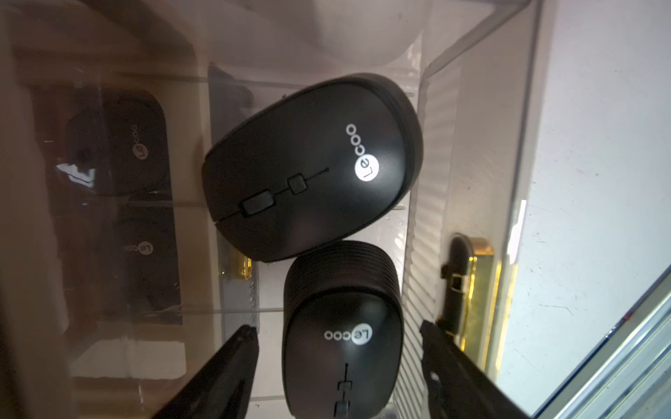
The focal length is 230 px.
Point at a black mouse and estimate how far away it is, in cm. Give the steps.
Pixel: (343, 347)
Endpoints: (283, 329), (403, 329)
Size in the image = 403 − 283 = 120 px
True size ≈ 5.5 cm
Depth = focal length × true size ÷ size in the image = 230 × 5.5 ÷ 120 = 10.5 cm
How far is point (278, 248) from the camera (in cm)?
10.3
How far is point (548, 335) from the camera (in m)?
0.235
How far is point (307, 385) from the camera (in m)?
0.108
